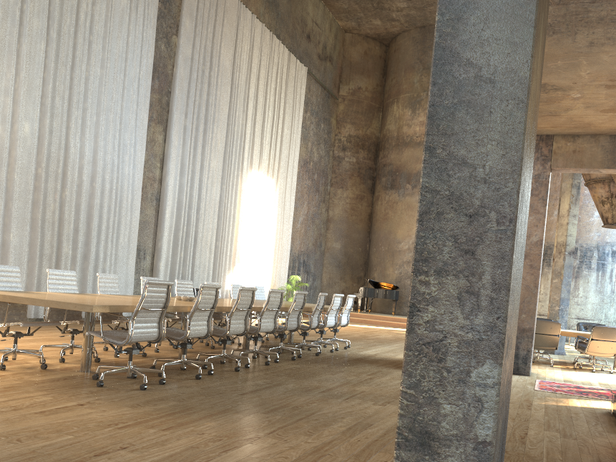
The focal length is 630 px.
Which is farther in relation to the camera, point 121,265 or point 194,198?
point 194,198

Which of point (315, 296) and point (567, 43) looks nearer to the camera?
point (567, 43)

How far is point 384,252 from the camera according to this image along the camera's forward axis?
25111 mm

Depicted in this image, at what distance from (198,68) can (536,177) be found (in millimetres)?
9170

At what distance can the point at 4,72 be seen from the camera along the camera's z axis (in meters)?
10.6

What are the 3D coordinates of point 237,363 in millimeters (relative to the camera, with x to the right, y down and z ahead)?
(-931, 1743, 8139)

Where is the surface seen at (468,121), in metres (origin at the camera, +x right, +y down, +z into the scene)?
(0.73, -0.49, 2.91)

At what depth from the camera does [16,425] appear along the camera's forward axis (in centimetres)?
403

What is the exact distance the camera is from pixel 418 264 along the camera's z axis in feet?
9.56

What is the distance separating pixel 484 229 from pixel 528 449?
263cm

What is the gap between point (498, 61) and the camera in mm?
2899

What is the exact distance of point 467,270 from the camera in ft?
9.29

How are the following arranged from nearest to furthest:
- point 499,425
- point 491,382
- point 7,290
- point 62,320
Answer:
point 491,382 < point 499,425 < point 7,290 < point 62,320

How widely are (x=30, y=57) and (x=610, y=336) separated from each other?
11.4 m

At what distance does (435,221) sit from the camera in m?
2.91

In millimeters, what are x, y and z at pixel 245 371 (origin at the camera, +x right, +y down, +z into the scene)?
(-754, 1700, 7483)

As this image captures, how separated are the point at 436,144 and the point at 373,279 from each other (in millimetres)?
22832

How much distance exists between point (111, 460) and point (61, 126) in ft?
31.3

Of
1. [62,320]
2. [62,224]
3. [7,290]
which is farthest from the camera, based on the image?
[62,224]

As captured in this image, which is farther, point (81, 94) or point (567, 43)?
point (81, 94)

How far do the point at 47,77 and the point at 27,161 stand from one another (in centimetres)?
154

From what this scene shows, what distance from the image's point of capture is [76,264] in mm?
12172

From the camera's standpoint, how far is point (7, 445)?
3584 mm
